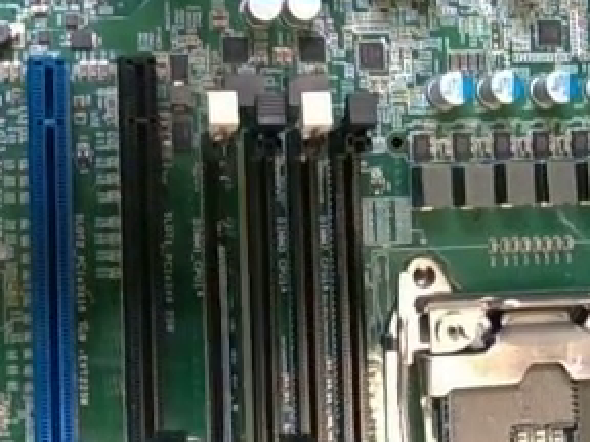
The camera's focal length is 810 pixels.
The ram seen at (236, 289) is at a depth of 7 inches.
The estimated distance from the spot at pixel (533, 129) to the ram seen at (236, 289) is 3 inches.
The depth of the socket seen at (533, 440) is 8 inches.
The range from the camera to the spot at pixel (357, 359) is 8 inches.
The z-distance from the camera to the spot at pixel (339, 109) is 8 inches.
